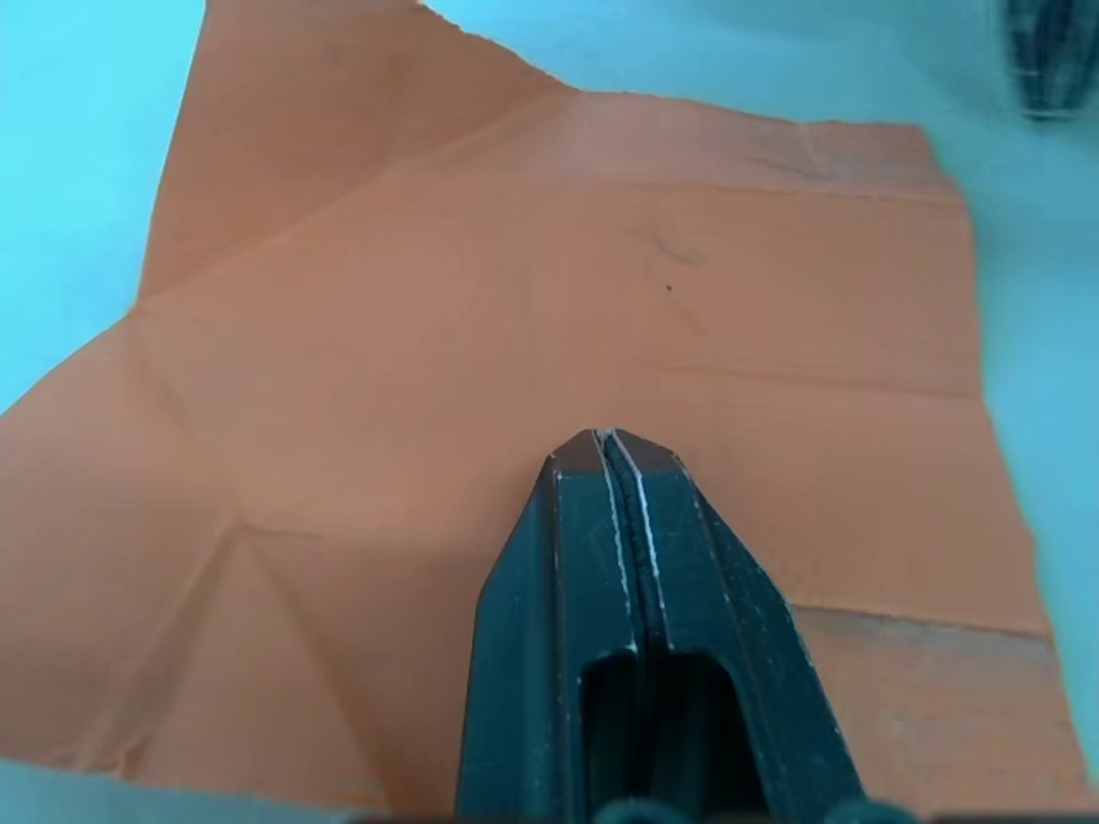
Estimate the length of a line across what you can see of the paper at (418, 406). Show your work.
True size ~ 15.5 cm
Endpoints: (16, 406), (981, 406)
Size in the image = 981 - 16 = 965 px
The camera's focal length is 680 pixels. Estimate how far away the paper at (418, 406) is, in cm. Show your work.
Distance from the camera = focal length * true size / size in the image = 680 * 15.5 / 965 = 10.9 cm
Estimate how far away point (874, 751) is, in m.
0.078
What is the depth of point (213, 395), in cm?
11.0
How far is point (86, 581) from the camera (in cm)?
9.0
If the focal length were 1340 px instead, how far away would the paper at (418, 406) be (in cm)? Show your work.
Distance from the camera = focal length * true size / size in the image = 1340 * 15.5 / 965 = 21.5 cm
